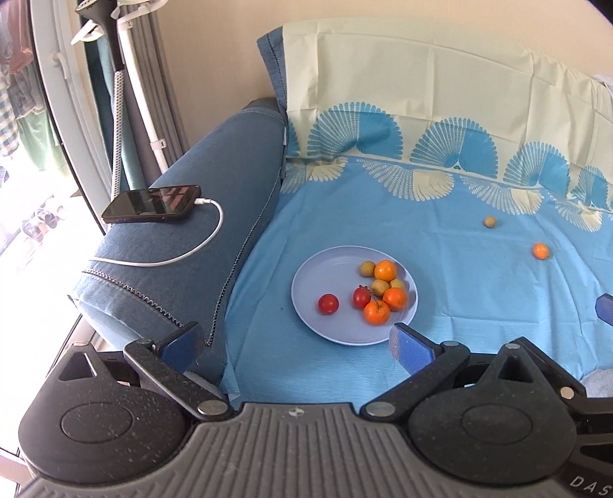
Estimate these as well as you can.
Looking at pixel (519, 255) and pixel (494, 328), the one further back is pixel (519, 255).
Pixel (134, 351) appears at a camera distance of 8.2 centimetres.
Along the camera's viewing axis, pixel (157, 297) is 29.7 centimetres out.
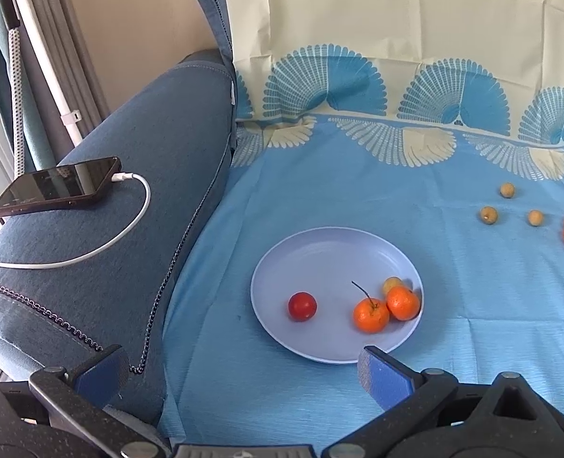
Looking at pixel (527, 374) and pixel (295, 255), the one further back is pixel (295, 255).
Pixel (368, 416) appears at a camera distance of 29.3 centimetres.
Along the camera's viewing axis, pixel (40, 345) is 21.5 centimetres out.
